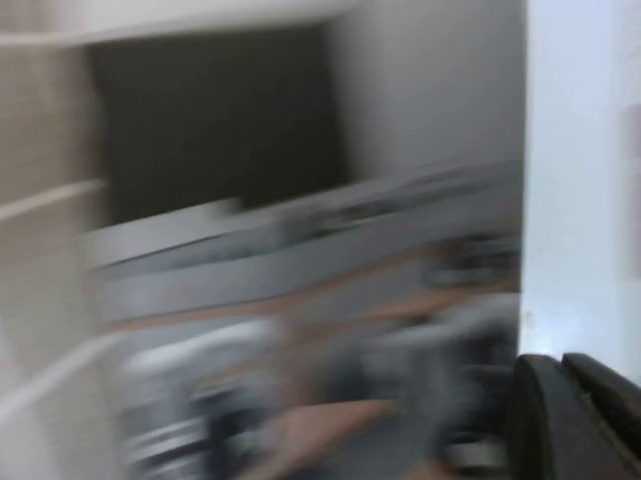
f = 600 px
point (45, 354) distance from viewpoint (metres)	0.152
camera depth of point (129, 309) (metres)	0.177
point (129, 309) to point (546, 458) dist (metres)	0.130
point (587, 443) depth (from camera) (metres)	0.080
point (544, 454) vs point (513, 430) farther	point (513, 430)
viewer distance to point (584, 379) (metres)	0.098
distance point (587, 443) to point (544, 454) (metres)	0.006
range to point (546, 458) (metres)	0.079
